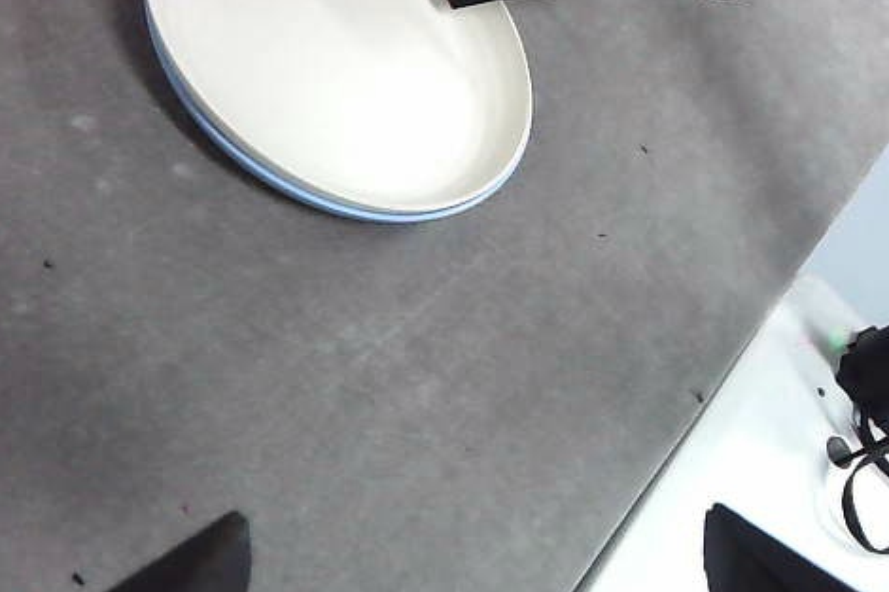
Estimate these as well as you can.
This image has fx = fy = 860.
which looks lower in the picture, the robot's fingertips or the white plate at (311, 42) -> The robot's fingertips
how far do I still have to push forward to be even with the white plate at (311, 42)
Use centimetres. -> Roughly 35.9 centimetres
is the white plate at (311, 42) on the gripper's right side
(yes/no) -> No
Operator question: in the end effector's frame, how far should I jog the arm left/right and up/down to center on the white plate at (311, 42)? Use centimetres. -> Left by 8.7 centimetres, up by 5.3 centimetres
